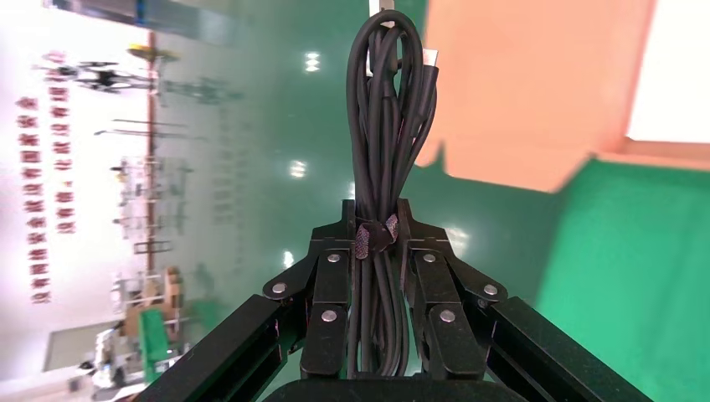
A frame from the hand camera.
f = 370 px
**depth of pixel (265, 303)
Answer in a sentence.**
The depth is 10.3 cm.

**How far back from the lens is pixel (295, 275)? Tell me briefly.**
Approximately 11.7 cm.

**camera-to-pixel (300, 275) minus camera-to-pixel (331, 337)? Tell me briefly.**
Looks like 3.0 cm.

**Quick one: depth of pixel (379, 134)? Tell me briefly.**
Roughly 14.8 cm from the viewpoint.

